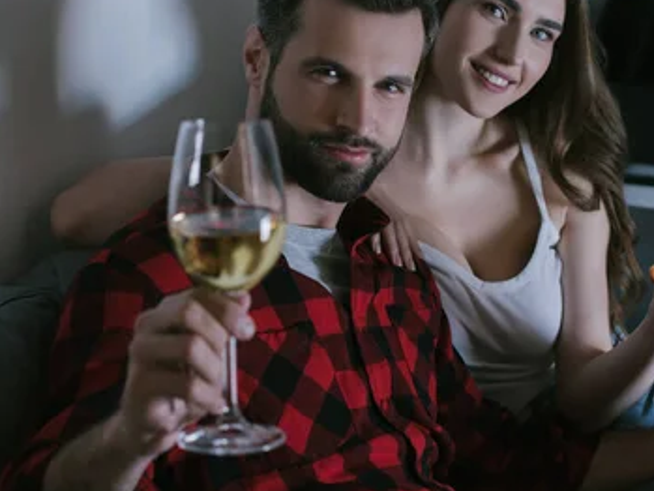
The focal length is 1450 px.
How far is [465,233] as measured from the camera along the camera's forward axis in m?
2.02

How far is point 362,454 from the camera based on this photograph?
1553 mm

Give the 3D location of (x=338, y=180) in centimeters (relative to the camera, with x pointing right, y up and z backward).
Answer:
(1, 7, -154)

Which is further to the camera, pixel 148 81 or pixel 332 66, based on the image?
pixel 148 81

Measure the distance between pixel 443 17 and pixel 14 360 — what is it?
2.97 ft

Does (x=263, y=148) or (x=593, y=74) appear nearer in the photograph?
(x=263, y=148)

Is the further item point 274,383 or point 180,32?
point 180,32

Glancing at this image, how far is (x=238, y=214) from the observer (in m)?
1.06

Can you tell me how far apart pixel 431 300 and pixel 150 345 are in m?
0.76

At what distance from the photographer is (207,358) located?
1043 mm

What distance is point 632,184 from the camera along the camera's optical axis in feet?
11.0

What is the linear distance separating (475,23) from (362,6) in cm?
51

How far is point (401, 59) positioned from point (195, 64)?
2.03 ft

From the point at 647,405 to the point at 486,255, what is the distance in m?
0.30

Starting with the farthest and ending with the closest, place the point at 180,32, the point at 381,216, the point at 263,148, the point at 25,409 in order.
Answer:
the point at 180,32 > the point at 381,216 > the point at 25,409 > the point at 263,148

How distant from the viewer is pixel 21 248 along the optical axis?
178 cm

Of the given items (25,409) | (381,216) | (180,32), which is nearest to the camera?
(25,409)

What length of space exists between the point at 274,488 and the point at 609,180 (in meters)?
0.84

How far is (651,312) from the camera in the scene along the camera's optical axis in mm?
1748

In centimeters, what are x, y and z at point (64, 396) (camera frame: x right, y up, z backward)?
(-25, -14, -137)

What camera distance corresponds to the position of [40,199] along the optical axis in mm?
1802

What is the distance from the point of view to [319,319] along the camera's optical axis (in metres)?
1.57

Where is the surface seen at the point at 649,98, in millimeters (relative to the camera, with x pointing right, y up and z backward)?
(735, 336, -3298)
